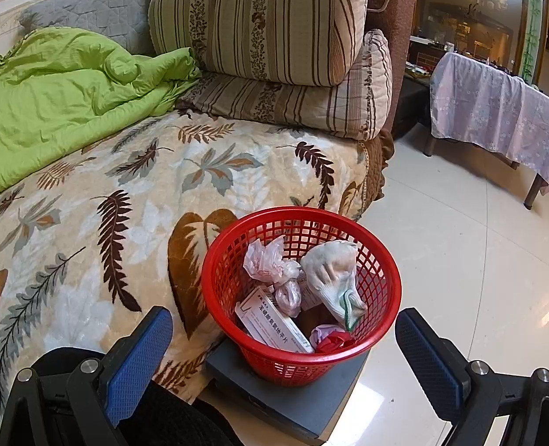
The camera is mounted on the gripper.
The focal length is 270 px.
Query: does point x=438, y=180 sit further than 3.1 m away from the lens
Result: Nope.
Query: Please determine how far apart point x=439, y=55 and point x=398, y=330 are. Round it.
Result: ~3.11 m.
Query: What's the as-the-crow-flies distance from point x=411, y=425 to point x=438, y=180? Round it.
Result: ~1.34 m.
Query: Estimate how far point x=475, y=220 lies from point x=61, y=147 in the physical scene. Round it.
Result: ~1.66 m.
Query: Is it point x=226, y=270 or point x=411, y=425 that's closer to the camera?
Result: Point x=226, y=270.
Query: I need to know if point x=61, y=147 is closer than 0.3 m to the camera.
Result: Nope.
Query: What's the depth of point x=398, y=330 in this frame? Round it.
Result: ~0.10 m.
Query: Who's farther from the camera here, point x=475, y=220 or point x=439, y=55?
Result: Point x=439, y=55.
